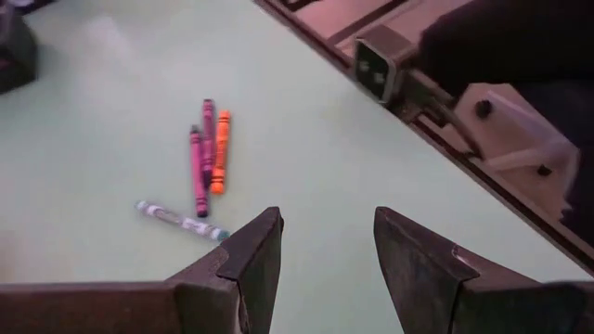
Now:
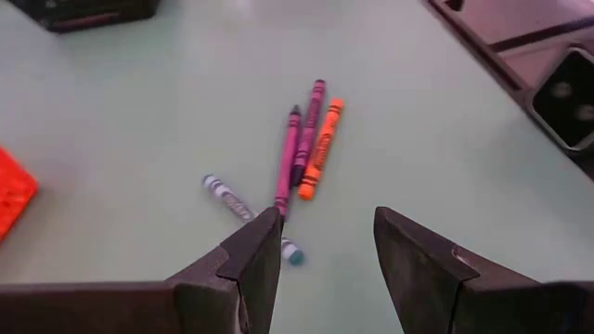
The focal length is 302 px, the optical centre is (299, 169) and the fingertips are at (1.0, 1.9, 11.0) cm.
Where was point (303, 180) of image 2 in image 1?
[212, 180]
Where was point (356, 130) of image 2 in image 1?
[244, 131]
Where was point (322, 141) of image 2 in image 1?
[219, 147]
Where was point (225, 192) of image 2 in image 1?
[155, 209]
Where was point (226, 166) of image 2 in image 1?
[151, 188]
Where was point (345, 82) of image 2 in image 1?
[228, 95]
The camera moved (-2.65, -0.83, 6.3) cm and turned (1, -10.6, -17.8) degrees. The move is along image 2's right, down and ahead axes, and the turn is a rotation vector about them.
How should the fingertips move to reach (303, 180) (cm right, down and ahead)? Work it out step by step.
Same point in image 1: (212, 180)
Lens distortion: small
With the camera's turn undone = (212, 180) rotated by (-1, 10.6, 17.8) degrees = (269, 167)
Shift in x = 269 - 303 = -34 px
Pixels from centre = 269 - 299 = -30 px
Depth = (focal length * move right - pixels from centre * move ahead) / shift = (302 * (-2.65) - (-30) * 6.3) / (-34) = (-800.3 - (-189)) / (-34) = -611.3 / (-34) = 18.0 cm
Right of the camera = (x - centre x) * depth / focal length = (303 - 299) * 18.0 / 302 = 0.2 cm
Down from the camera = (y - centre y) * depth / focal length = (180 - 169) * 18.0 / 302 = 0.7 cm
From the fingertips = (right, down, depth) - fingertips = (0.2, 0.7, 18.0) - (1.0, 1.9, 11.0) = (-0.8, -1.2, 7.0) cm
Between the fingers? no
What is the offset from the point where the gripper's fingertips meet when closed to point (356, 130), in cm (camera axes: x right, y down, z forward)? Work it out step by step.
Same point in image 1: (244, 131)
Lens distortion: small
With the camera's turn undone = (244, 131) rotated by (-1, 10.6, 17.8) degrees = (313, 131)
Shift in x = 313 - 356 = -43 px
Pixels from centre = 313 - 299 = 14 px
Depth = (focal length * move right - pixels from centre * move ahead) / shift = (302 * (-2.65) - 14 * 6.3) / (-43) = (-800.3 - 88.2) / (-43) = -888.5 / (-43) = 20.7 cm
Right of the camera = (x - centre x) * depth / focal length = (356 - 299) * 20.7 / 302 = 3.9 cm
Down from the camera = (y - centre y) * depth / focal length = (130 - 169) * 20.7 / 302 = -2.7 cm
From the fingertips = (right, down, depth) - fingertips = (3.9, -2.7, 20.7) - (1.0, 1.9, 11.0) = (2.9, -4.6, 9.7) cm
Between the fingers? no
